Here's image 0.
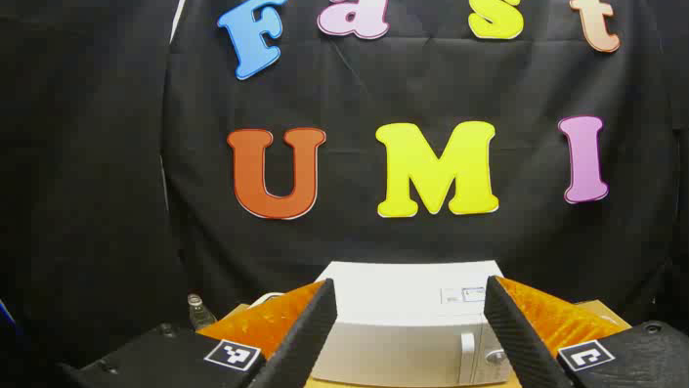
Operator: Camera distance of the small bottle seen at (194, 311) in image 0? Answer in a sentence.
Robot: The small bottle seen at (194, 311) in image 0 has a depth from the camera of 55.5 centimetres.
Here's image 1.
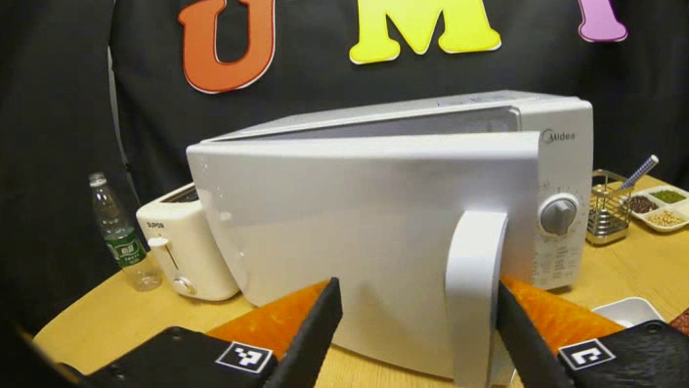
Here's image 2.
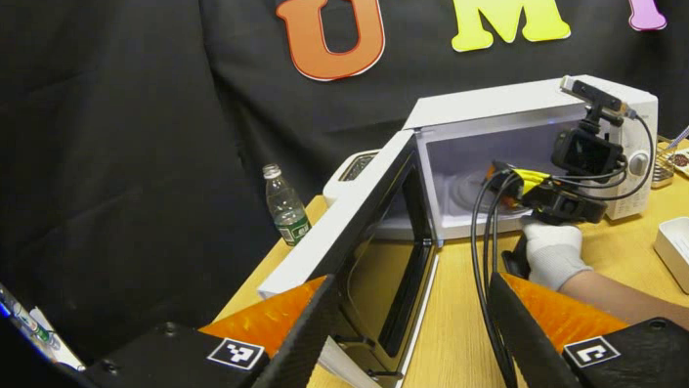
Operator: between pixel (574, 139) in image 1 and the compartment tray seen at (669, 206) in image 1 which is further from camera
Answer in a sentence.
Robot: Of the two, pixel (574, 139) in image 1 and the compartment tray seen at (669, 206) in image 1, the farther is the compartment tray seen at (669, 206) in image 1.
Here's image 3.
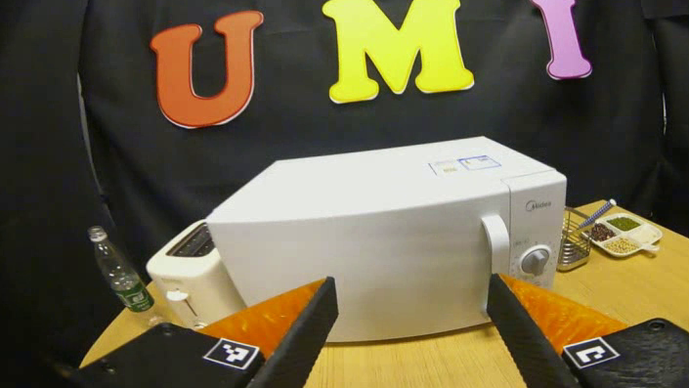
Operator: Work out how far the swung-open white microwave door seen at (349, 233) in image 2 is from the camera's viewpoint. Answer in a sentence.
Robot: The swung-open white microwave door seen at (349, 233) in image 2 lies at roughly 22.1 centimetres from the camera.
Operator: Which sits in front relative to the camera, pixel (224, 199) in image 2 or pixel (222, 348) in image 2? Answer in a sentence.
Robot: In the depth comparison of pixel (224, 199) in image 2 and pixel (222, 348) in image 2, the closer one is pixel (222, 348) in image 2.
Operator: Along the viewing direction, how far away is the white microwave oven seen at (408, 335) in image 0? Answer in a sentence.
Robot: The white microwave oven seen at (408, 335) in image 0 sits 44.3 centimetres from the camera.
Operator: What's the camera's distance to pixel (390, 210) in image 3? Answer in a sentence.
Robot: The depth of pixel (390, 210) in image 3 is 29.1 centimetres.
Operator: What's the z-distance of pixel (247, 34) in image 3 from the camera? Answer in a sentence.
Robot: The camera depth at pixel (247, 34) in image 3 is 61.3 centimetres.
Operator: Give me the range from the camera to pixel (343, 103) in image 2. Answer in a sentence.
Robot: Measured from the camera, pixel (343, 103) in image 2 is 79.5 centimetres away.
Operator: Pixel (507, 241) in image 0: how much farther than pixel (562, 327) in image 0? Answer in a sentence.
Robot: Taking pixel (562, 327) in image 0 as the reference, pixel (507, 241) in image 0 is farther away by 70.8 centimetres.
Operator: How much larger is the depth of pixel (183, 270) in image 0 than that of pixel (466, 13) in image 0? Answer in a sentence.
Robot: Pixel (183, 270) in image 0 sits deeper in the scene than pixel (466, 13) in image 0, by 21.2 centimetres.
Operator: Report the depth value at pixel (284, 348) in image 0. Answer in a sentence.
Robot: The camera sees pixel (284, 348) in image 0 at a depth of 8.9 centimetres.
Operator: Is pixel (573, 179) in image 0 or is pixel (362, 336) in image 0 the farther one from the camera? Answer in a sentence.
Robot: Comparing pixel (573, 179) in image 0 with pixel (362, 336) in image 0, the object at greater depth is pixel (573, 179) in image 0.
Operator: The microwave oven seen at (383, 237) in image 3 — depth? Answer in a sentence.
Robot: The z-distance from the camera to the microwave oven seen at (383, 237) in image 3 is 30.2 centimetres.
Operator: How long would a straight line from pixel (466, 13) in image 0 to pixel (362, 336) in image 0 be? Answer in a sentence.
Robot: Pixel (362, 336) in image 0 lies at a distance from pixel (466, 13) in image 0 of about 95.4 centimetres.
